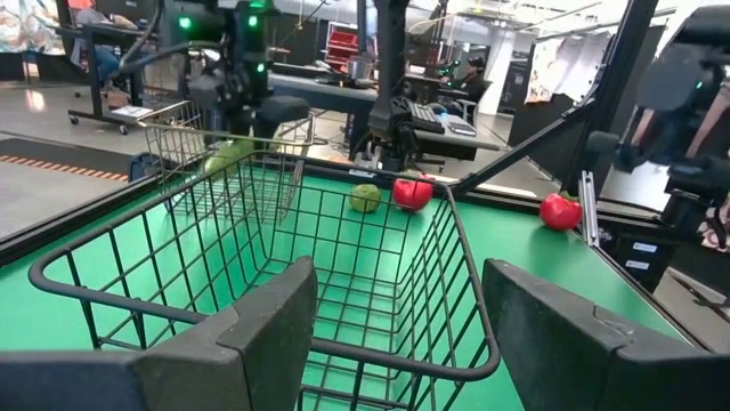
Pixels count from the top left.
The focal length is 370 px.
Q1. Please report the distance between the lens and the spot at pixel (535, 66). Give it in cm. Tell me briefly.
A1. The distance from the camera to the spot at pixel (535, 66) is 359.9 cm.

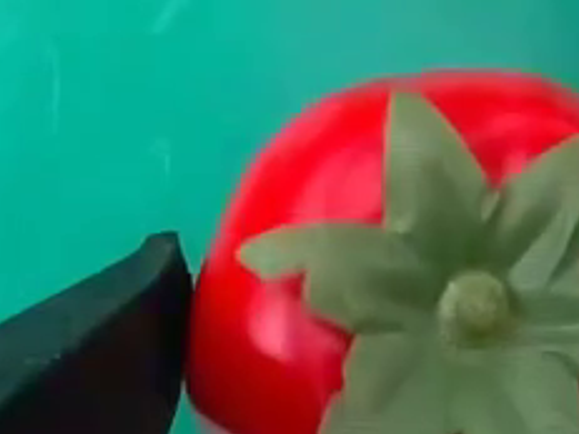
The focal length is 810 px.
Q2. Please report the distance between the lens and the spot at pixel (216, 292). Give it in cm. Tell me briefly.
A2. The distance from the camera to the spot at pixel (216, 292) is 9.1 cm.

